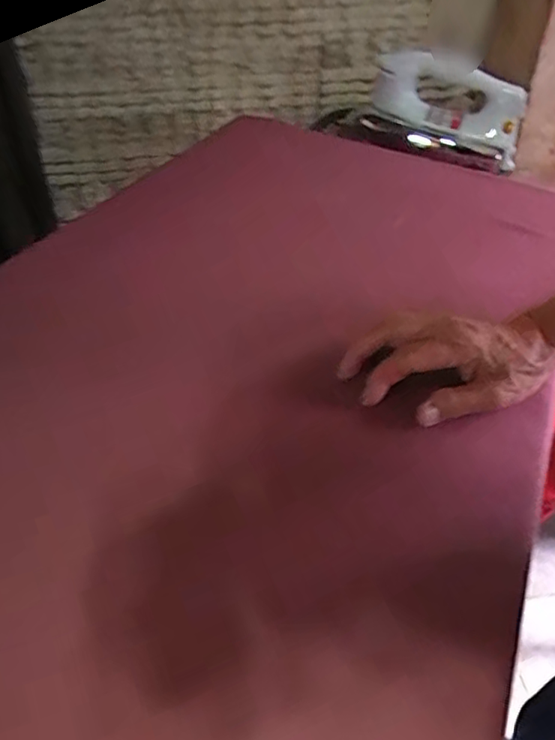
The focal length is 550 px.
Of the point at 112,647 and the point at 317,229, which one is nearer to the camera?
the point at 112,647

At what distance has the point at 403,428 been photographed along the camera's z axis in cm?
37.5

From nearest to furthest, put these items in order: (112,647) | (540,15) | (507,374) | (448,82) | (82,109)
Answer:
(112,647) < (507,374) < (540,15) < (82,109) < (448,82)

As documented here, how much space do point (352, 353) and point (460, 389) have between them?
7.9cm

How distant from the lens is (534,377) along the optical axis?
0.390m

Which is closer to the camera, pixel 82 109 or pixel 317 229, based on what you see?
pixel 317 229

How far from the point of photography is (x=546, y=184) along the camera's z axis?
894 millimetres

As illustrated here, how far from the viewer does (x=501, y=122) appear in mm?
746

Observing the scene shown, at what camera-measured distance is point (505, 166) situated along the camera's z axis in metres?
0.750

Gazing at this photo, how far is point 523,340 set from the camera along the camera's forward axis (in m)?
0.391

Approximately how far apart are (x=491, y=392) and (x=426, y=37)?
717 millimetres

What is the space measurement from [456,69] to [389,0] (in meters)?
0.158

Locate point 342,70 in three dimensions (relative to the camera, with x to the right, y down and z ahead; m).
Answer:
(0.104, -0.478, 0.885)

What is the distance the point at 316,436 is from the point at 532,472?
14.5 centimetres

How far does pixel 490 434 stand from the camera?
1.241ft

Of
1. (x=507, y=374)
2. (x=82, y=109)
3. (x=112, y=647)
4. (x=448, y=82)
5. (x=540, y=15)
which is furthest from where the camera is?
(x=448, y=82)

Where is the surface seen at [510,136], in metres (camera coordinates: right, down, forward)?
(0.313, -0.314, 0.745)

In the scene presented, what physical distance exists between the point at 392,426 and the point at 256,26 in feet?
2.333

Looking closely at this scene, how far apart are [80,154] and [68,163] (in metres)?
0.072

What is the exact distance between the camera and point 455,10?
2.825ft

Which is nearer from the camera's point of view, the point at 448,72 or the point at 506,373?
the point at 506,373

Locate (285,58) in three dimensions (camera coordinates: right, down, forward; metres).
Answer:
(0.013, -0.498, 0.887)

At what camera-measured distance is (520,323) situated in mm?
402
